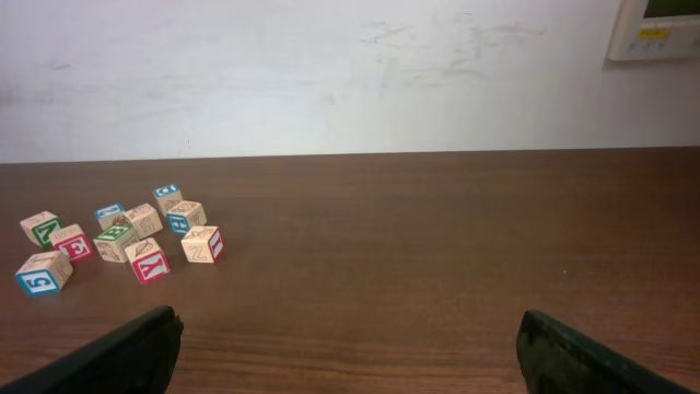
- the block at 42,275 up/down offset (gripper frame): down by 15 cm
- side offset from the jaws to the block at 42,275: left by 31 cm
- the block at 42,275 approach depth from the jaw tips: 21 cm
